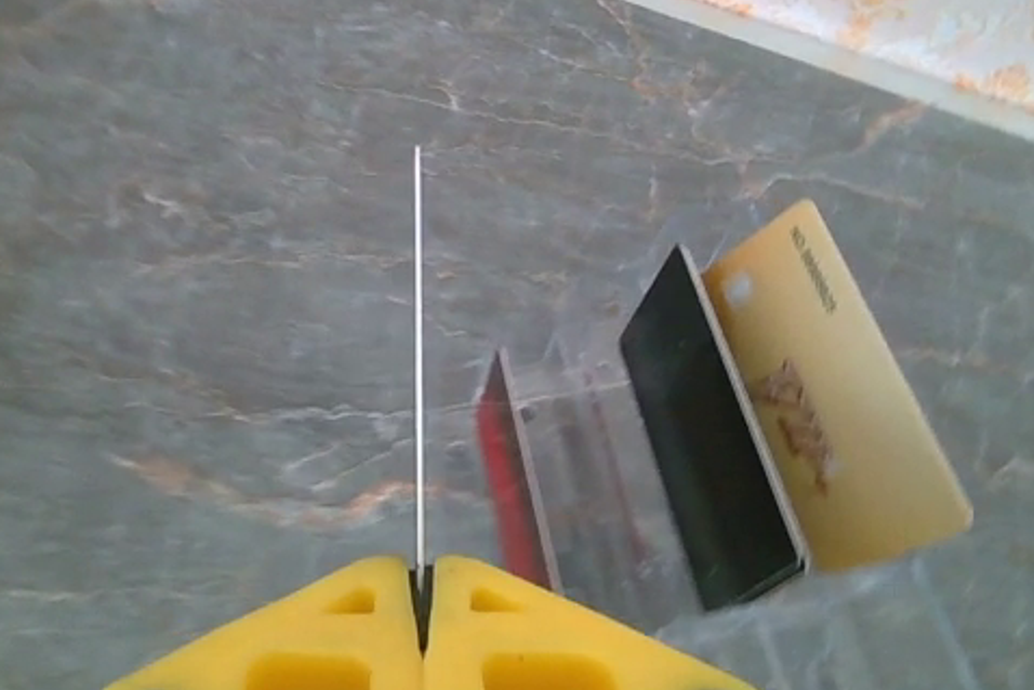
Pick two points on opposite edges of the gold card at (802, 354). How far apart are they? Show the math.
True size ≈ 8.4 cm
Edges: (745, 241), (901, 552)
Apparent size = √((901 − 745)² + (552 − 241)²) = 348 px
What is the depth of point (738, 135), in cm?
37.1
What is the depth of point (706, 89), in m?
0.387
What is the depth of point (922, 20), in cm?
38.4
